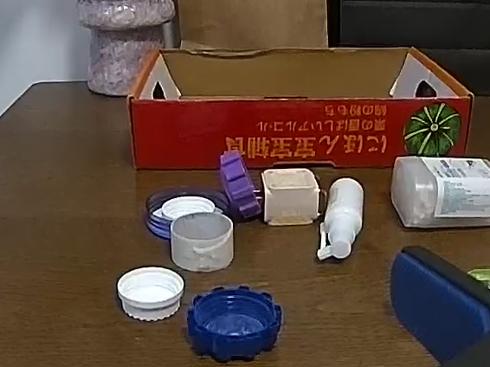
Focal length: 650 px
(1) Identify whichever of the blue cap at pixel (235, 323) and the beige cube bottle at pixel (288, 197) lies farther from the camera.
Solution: the beige cube bottle
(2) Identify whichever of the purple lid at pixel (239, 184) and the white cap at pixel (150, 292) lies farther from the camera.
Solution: the purple lid
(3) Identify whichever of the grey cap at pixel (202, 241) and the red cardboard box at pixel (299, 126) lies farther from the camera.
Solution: the red cardboard box
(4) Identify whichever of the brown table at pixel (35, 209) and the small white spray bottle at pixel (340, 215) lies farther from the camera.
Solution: the brown table
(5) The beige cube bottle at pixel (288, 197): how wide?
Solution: approx. 4.5 cm
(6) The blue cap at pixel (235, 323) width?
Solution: approx. 5.4 cm
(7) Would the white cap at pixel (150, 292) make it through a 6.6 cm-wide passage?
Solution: yes
